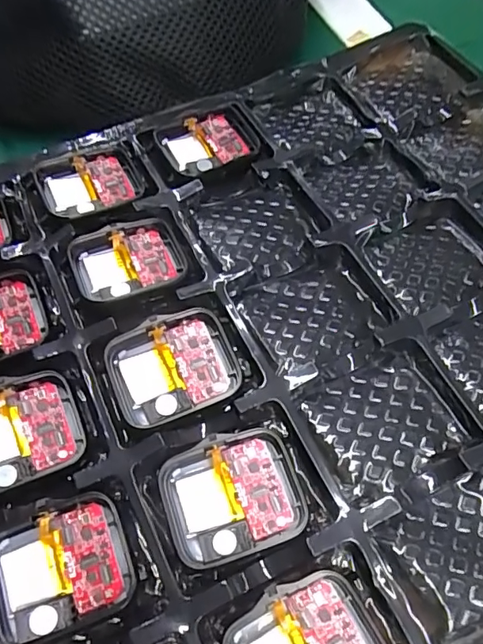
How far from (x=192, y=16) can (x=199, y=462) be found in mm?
243

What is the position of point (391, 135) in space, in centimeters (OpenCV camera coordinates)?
(7.1, -8.7, 24.4)

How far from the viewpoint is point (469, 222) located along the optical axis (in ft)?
0.708

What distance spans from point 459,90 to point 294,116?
0.078 metres

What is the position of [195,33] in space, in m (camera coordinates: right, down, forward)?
(-0.025, -0.155, 0.285)

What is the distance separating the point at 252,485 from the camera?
15.1cm

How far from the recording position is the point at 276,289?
194 millimetres

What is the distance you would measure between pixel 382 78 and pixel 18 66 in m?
0.195

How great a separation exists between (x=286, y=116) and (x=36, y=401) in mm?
181

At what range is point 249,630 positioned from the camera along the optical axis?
0.446 ft

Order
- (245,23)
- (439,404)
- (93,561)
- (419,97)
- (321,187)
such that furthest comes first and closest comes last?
(245,23), (419,97), (321,187), (439,404), (93,561)

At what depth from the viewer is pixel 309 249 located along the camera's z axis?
0.200 m

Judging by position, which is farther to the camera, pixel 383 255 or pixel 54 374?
pixel 383 255

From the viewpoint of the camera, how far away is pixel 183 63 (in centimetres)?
29.1

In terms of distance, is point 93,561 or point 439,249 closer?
point 93,561

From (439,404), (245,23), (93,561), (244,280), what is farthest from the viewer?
(245,23)

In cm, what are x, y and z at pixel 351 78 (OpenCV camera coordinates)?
(5.6, -12.3, 26.6)

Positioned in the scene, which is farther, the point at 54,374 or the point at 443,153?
the point at 443,153

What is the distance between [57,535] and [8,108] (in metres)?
0.246

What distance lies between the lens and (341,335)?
183 millimetres

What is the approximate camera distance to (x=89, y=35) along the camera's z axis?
0.266m

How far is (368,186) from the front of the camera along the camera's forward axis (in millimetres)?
226

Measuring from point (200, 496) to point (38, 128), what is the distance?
241 millimetres
